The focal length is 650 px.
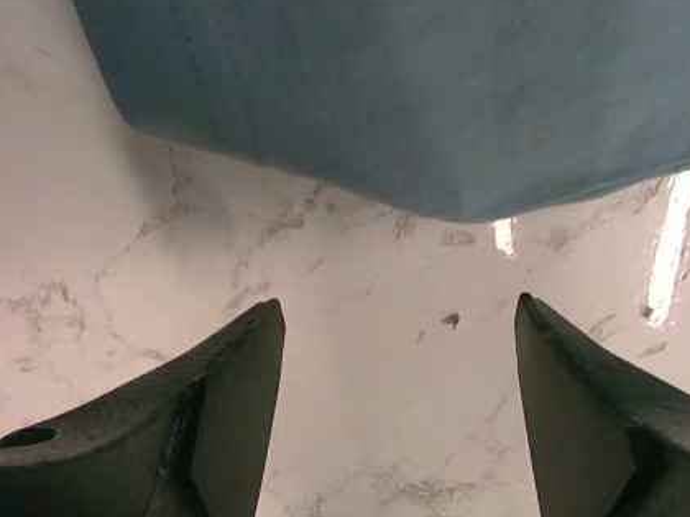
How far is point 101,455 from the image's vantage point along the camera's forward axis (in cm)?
6.7

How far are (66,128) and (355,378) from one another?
0.384 ft

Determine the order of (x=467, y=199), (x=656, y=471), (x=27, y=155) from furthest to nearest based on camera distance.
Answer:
(x=467, y=199) > (x=27, y=155) > (x=656, y=471)

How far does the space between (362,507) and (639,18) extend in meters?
0.217

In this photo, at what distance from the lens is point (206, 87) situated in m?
0.133

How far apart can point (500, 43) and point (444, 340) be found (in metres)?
0.101

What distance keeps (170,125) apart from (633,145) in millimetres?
116

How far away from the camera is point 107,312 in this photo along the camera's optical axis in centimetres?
17.9

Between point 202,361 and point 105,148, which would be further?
point 105,148

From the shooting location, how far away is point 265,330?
0.134m

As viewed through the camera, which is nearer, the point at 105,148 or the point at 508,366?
the point at 105,148

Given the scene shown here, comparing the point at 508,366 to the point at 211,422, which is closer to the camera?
the point at 211,422

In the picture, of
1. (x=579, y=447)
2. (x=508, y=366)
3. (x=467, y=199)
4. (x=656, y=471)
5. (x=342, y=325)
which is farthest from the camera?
(x=508, y=366)

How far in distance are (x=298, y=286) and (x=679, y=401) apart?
114 millimetres

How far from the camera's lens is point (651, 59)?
0.483 ft

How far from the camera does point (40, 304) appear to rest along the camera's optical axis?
174 millimetres

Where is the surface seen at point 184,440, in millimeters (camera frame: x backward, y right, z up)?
(-87, -21, -24)

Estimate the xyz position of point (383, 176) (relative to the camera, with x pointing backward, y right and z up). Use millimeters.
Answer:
(-157, 10, 20)

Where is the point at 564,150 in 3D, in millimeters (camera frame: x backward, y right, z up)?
(-162, 57, 28)

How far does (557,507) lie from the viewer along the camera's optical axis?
0.108 metres

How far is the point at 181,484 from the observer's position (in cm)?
8.7

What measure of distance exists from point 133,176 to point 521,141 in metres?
0.093

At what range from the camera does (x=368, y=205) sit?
16.7cm
